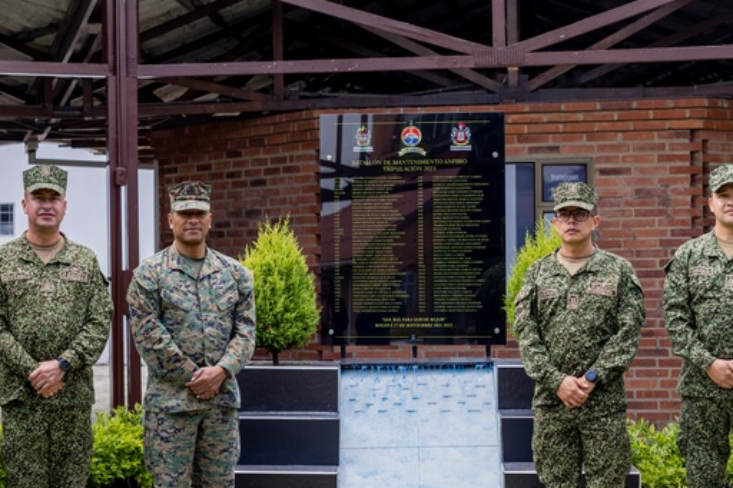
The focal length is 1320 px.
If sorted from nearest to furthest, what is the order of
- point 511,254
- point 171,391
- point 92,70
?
point 171,391
point 92,70
point 511,254

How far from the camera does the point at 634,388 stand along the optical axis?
1101 cm

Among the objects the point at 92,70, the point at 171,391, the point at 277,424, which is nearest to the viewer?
the point at 171,391

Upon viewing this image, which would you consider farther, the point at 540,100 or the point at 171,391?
the point at 540,100

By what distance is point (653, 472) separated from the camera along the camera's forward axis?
889 centimetres

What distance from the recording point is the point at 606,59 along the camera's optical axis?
30.5 feet

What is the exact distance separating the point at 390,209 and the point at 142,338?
11.1 ft

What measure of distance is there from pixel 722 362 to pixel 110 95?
4860 mm

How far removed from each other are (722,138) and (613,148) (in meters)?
0.94

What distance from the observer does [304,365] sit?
306 inches

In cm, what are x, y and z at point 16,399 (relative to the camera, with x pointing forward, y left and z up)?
(607, 163, -73)

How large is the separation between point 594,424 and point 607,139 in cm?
555

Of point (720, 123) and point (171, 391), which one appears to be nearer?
point (171, 391)

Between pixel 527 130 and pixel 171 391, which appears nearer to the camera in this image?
pixel 171 391

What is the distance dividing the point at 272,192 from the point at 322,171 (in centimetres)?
276

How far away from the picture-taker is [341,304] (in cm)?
919

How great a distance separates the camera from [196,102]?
12371 mm

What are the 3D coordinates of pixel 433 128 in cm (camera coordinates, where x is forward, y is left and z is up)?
(907, -45, 78)

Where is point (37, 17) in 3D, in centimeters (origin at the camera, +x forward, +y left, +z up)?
(1128, 279, 192)

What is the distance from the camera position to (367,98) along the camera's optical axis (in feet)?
39.0

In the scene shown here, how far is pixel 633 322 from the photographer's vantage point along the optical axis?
244 inches

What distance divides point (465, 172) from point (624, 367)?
314cm

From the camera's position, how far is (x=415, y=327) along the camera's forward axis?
29.6 feet
